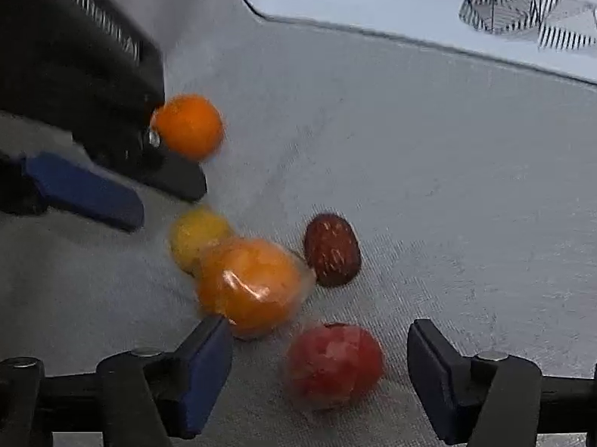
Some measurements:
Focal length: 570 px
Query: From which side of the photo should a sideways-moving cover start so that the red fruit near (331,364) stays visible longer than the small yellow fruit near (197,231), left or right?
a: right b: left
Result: b
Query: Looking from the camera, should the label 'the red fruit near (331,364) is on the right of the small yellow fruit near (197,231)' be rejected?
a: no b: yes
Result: a
